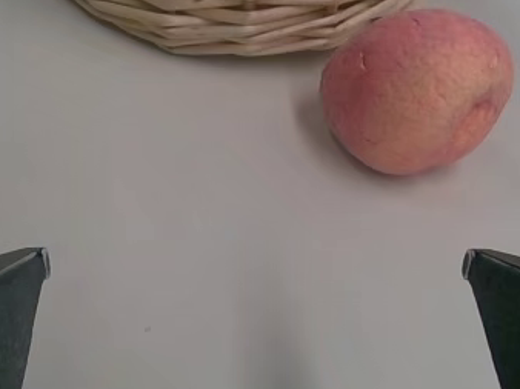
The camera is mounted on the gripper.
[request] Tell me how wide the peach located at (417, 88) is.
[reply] ~6.0 centimeters
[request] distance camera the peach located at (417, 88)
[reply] ~19.5 centimeters
